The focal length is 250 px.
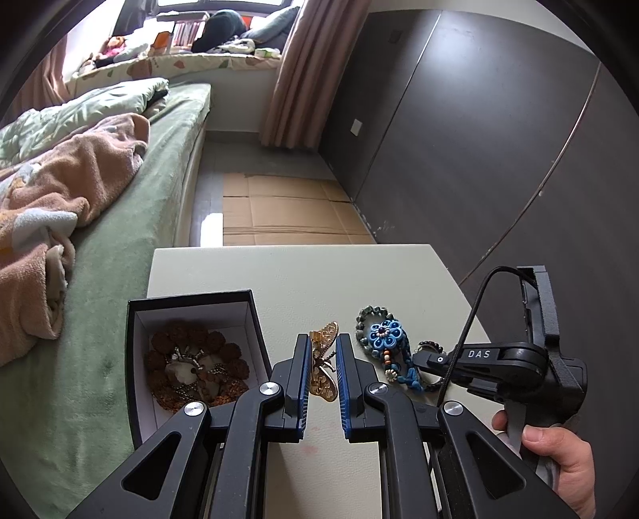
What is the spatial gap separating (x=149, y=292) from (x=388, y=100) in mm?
1231

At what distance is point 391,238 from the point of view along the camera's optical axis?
104.7cm

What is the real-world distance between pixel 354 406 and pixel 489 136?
0.845 meters

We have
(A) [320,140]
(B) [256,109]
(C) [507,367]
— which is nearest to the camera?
(C) [507,367]

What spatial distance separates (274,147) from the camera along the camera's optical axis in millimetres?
1542

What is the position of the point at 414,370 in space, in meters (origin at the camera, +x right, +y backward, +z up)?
(0.100, -0.238, -0.100)

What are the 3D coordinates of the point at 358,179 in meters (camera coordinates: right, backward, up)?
(0.197, -1.246, 0.529)

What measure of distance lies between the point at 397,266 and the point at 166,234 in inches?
14.70

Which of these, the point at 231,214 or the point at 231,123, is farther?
the point at 231,123

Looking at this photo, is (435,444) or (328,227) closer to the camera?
(435,444)

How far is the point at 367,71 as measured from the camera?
3.332 feet

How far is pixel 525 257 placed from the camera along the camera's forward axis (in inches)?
19.82

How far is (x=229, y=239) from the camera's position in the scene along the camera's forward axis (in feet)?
2.974

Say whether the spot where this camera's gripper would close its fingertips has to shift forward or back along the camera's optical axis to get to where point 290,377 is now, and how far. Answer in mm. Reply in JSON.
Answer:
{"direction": "back", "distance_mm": 40}

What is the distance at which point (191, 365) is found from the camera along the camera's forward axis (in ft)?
0.566

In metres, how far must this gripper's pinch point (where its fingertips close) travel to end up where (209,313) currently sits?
0.112

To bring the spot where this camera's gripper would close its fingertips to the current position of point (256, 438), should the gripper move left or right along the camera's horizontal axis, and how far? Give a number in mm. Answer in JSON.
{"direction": "left", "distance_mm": 18}

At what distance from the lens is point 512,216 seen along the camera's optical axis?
20.84 inches

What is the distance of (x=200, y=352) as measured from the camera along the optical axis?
7.52 inches

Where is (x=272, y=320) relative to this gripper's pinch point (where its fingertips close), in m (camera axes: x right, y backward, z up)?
(-0.050, -0.116, -0.009)

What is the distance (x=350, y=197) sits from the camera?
1.326m

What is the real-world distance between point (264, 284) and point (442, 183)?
0.773 meters

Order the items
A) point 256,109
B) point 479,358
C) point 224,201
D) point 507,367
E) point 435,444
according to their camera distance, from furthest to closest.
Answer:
point 256,109
point 224,201
point 479,358
point 507,367
point 435,444

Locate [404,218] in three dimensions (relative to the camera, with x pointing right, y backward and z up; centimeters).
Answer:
(34.4, -96.4, 24.8)

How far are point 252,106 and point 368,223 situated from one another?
43.49 inches

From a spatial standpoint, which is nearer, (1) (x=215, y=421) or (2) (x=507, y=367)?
(1) (x=215, y=421)
